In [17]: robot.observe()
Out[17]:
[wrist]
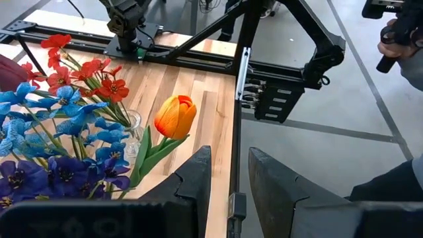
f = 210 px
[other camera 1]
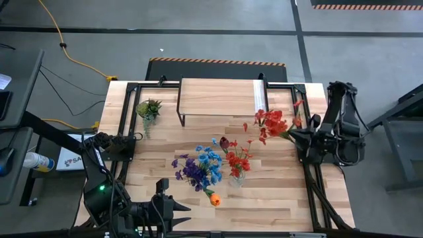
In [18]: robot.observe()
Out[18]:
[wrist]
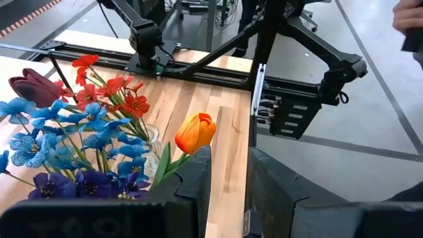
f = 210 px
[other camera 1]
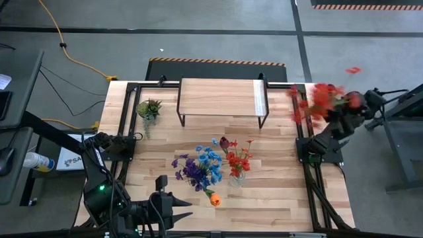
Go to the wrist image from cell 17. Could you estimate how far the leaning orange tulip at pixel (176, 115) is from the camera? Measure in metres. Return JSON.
{"answer_m": 0.190}
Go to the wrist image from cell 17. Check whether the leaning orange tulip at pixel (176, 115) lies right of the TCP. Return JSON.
{"answer": false}
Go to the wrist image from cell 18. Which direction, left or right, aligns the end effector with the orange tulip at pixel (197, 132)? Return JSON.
{"answer": "left"}
